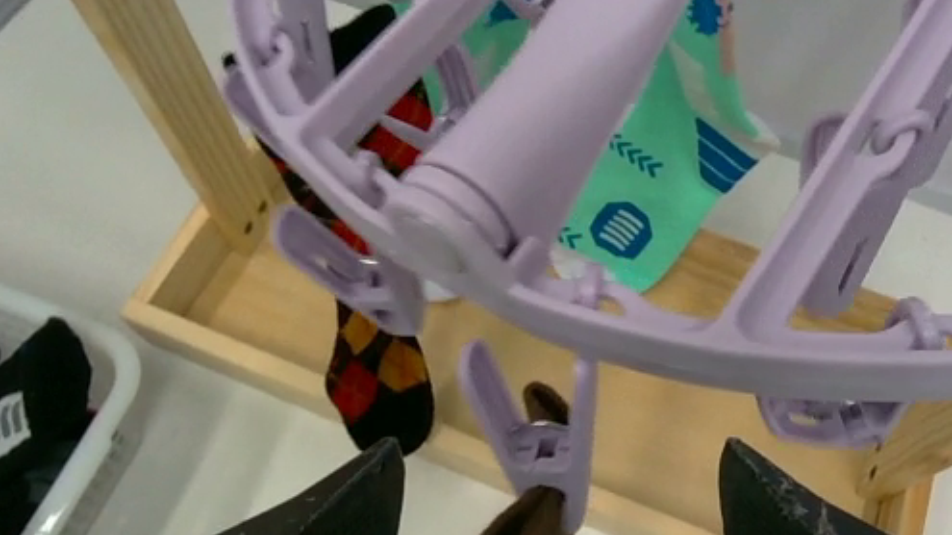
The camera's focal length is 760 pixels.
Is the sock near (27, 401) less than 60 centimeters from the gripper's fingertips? yes
